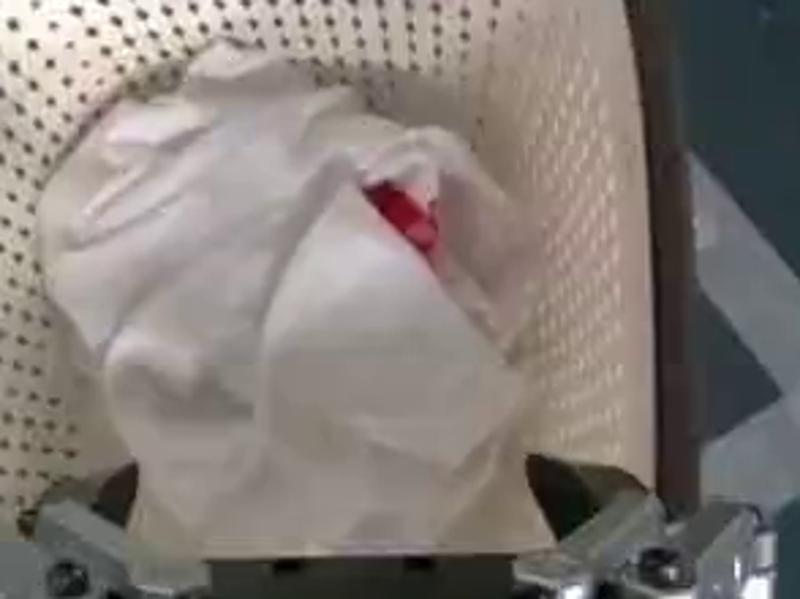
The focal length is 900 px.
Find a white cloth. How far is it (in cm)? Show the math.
Location: (289, 358)
Endpoints: (53, 299), (518, 299)
Span in the image = 518 - 53 = 465 px
Actual span ~ 22.1 cm
Distance = focal length * actual span / span in the image = 900 * 22.1 / 465 = 42.8 cm
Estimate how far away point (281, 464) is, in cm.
39.4
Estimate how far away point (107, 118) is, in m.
0.443
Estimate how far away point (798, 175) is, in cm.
46.3
